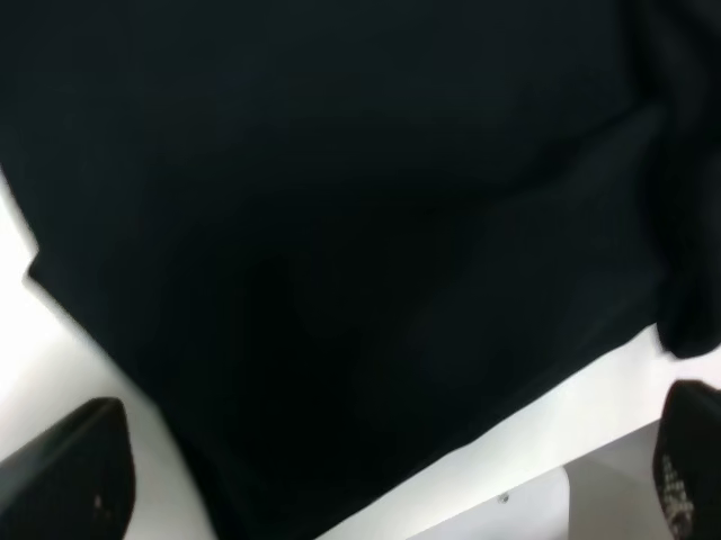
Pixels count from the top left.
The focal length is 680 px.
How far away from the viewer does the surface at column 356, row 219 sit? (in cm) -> 20.9 cm
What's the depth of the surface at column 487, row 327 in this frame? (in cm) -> 24.7 cm
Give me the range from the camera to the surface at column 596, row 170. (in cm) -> 26.0 cm
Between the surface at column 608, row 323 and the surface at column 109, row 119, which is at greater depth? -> The surface at column 608, row 323
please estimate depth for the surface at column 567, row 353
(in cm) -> 27.8 cm
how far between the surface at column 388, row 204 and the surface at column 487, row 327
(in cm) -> 6.4 cm
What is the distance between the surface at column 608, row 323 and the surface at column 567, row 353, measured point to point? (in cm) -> 2.6 cm
